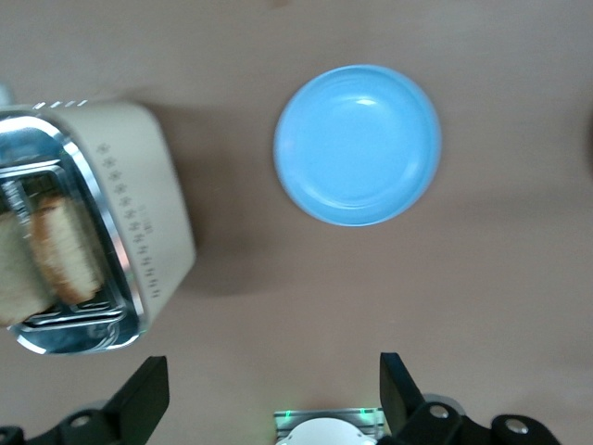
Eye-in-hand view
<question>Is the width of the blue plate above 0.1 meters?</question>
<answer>yes</answer>
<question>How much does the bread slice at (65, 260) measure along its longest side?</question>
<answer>around 0.097 meters</answer>
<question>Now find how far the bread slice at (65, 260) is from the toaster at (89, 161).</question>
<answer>around 0.087 meters</answer>
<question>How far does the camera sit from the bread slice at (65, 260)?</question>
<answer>around 0.305 meters</answer>
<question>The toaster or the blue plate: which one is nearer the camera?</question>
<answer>the toaster</answer>
